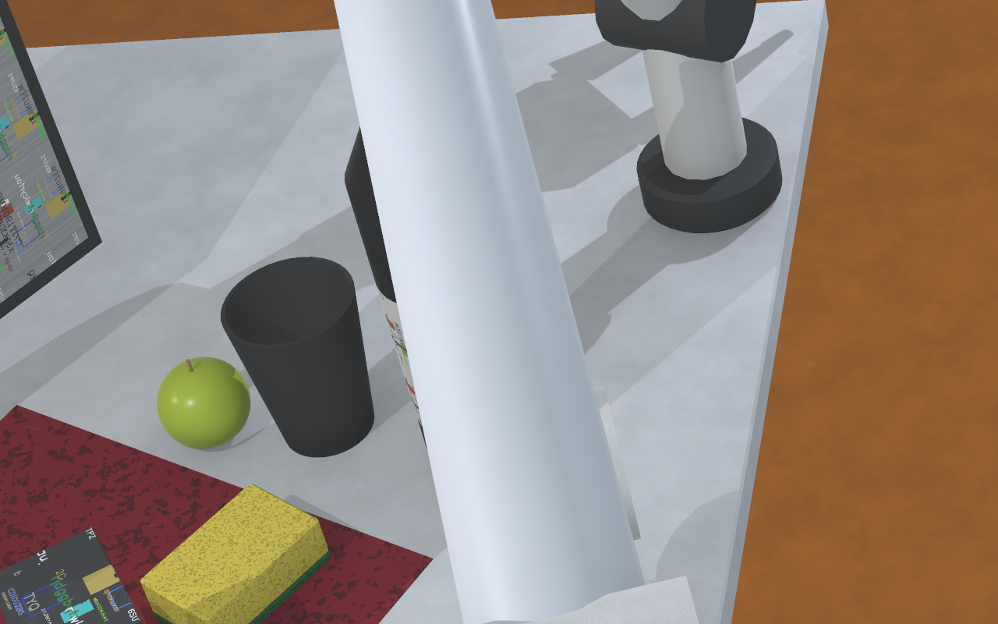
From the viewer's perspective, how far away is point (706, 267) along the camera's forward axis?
1.733 m

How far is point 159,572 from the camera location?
1.556 metres

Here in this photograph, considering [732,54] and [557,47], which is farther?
[557,47]

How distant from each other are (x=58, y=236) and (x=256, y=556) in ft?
0.961

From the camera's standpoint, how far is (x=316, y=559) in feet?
5.169

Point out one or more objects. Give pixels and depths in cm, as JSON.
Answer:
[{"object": "cup", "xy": [311, 368], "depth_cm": 160.1}]

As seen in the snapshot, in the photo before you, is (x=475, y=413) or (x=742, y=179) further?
(x=742, y=179)

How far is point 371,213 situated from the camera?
4.844ft

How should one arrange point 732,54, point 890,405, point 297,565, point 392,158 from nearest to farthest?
point 392,158
point 297,565
point 732,54
point 890,405

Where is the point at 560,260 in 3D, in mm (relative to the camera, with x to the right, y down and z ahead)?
(45, -37, 1772)

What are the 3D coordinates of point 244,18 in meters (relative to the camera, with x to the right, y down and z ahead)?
(-0.367, -0.423, 3.553)

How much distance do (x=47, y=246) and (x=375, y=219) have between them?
1.040 ft

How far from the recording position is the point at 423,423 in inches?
36.99

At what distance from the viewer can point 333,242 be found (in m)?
1.843

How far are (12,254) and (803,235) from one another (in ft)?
4.704

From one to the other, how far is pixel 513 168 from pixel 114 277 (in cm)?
93.0

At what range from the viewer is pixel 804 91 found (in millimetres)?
1867

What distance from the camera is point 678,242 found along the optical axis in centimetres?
176.0
